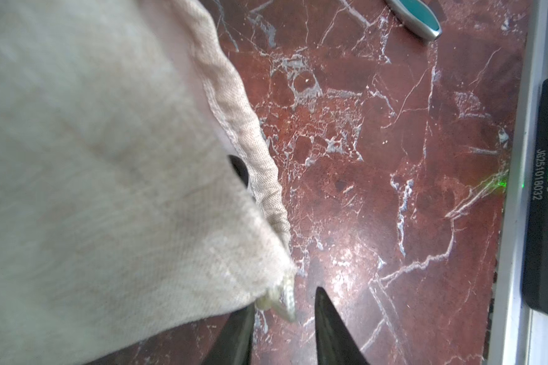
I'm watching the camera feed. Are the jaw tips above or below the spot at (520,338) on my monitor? Above.
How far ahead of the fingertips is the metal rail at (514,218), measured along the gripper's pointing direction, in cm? 7.9 centimetres.
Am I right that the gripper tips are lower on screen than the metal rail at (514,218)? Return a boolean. True.
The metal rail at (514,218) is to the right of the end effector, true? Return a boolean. true
